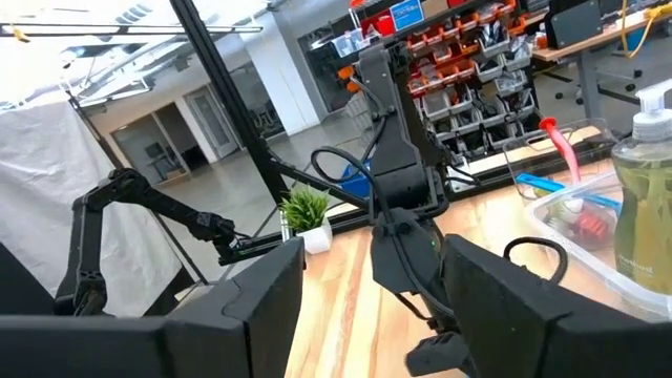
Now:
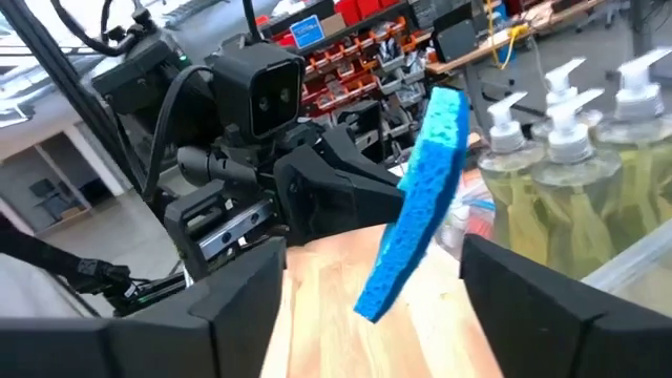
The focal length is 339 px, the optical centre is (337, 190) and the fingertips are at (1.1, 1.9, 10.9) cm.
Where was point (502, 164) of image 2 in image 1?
[643, 153]
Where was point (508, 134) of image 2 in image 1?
[658, 122]
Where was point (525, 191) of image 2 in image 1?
[664, 185]
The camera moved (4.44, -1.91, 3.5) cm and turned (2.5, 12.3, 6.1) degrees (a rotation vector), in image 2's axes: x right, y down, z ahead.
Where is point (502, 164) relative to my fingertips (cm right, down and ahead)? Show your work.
Match in image 1: (643, 153)
Lens distortion: small, but the point shifts too little to triangulate reliably
Depth ≈ 31.7 cm
Right of the camera = (x − centre x) × depth / focal length = (502 − 337) × 31.7 / 339 = 15.4 cm
Down from the camera = (y − centre y) × depth / focal length = (164 − 190) × 31.7 / 339 = -2.4 cm
From the fingertips = (right, down, depth) − fingertips = (15.4, -2.4, 31.7) − (1.1, 1.9, 10.9) = (14.3, -4.3, 20.8) cm
Between the fingers? no
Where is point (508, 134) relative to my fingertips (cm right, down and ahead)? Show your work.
Match in image 1: (658, 122)
Lens distortion: small, but the point shifts too little to triangulate reliably
Depth ≈ 31.3 cm
Right of the camera = (x − centre x) × depth / focal length = (508 − 337) × 31.3 / 339 = 15.8 cm
Down from the camera = (y − centre y) × depth / focal length = (134 − 190) × 31.3 / 339 = -5.2 cm
From the fingertips = (right, down, depth) − fingertips = (15.8, -5.2, 31.3) − (1.1, 1.9, 10.9) = (14.7, -7.1, 20.4) cm
Between the fingers? no
